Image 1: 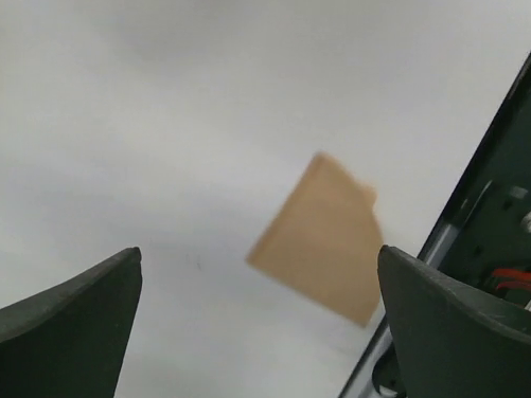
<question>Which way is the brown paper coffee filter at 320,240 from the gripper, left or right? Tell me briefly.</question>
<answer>For the brown paper coffee filter at 320,240, it's right.</answer>
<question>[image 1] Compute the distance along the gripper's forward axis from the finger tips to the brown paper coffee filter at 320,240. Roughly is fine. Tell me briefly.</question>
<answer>113 millimetres more.</answer>
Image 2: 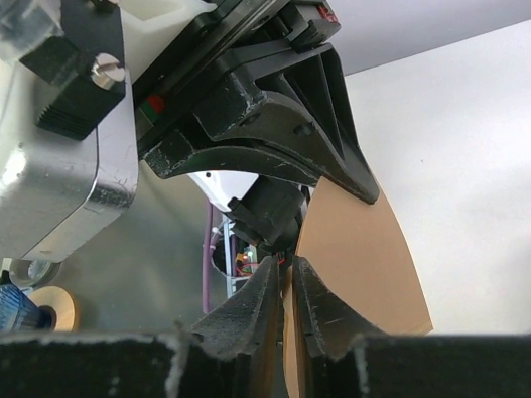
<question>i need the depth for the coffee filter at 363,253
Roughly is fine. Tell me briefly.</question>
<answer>It's 198 millimetres away.</answer>
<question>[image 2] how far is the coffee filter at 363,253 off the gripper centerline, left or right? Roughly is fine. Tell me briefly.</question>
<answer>Close to 40 millimetres to the right.</answer>
